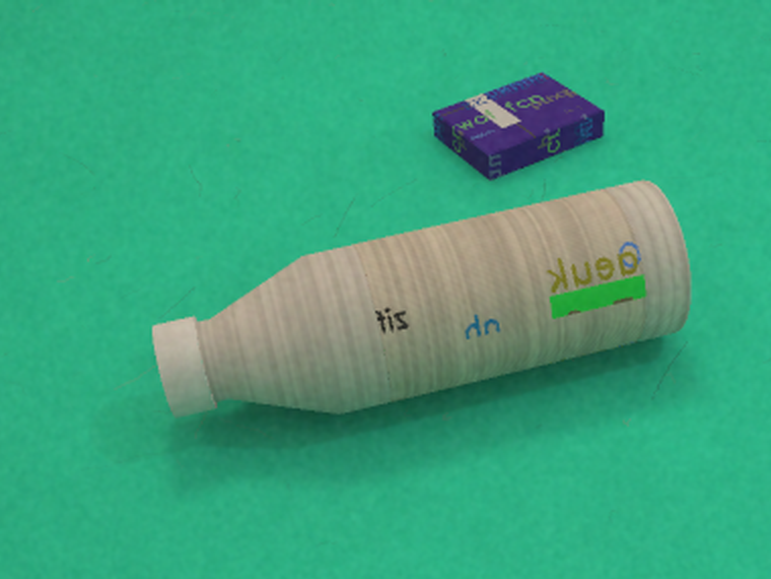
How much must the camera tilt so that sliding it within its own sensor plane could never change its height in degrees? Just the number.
52

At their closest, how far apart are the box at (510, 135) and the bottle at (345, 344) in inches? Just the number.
3.1

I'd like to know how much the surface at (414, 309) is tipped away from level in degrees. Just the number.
48

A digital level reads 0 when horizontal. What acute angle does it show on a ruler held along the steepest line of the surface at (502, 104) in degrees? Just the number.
0

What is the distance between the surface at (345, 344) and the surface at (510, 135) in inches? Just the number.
6.7

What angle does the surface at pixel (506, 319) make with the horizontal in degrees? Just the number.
69

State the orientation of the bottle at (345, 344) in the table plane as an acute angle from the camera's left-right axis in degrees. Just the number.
13

